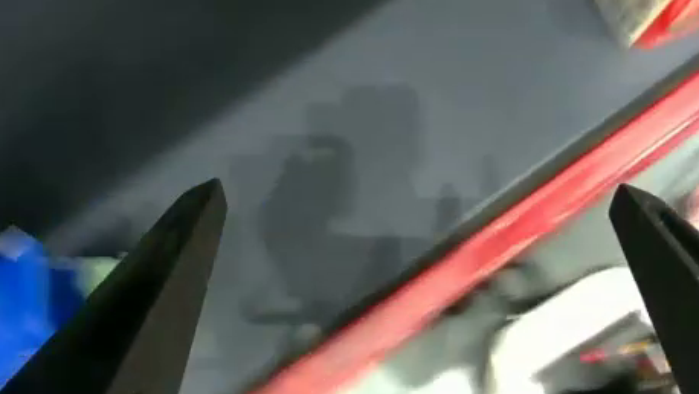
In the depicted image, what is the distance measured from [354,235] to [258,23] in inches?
5.64

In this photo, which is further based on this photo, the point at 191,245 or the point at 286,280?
the point at 286,280

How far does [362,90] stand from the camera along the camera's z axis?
0.965 feet

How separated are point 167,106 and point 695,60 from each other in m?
0.31

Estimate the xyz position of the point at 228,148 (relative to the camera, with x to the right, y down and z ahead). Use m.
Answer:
(-0.069, -0.027, 0.296)

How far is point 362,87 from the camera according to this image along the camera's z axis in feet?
0.97

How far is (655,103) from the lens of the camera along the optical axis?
275 mm

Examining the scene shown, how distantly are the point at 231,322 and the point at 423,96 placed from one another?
0.17 metres

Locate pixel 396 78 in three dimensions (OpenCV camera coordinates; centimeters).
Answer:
(2.7, -6.8, 29.3)

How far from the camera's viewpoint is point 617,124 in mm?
274

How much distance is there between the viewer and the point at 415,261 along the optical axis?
0.27 m

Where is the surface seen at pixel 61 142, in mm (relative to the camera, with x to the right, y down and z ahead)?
(-170, -32, 309)

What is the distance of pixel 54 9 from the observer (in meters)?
0.33

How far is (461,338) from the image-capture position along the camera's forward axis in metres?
1.03

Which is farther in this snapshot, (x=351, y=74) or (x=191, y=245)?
(x=351, y=74)

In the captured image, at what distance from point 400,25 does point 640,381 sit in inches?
34.60

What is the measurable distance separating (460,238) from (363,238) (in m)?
0.05

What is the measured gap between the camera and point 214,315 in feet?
0.90

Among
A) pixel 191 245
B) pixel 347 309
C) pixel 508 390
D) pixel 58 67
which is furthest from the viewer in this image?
pixel 508 390

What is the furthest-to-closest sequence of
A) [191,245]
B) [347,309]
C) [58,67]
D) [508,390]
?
[508,390], [58,67], [347,309], [191,245]

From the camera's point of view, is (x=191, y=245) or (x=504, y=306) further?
(x=504, y=306)

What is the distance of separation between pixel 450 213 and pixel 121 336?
0.21m

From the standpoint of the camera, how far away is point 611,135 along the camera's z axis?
0.27m
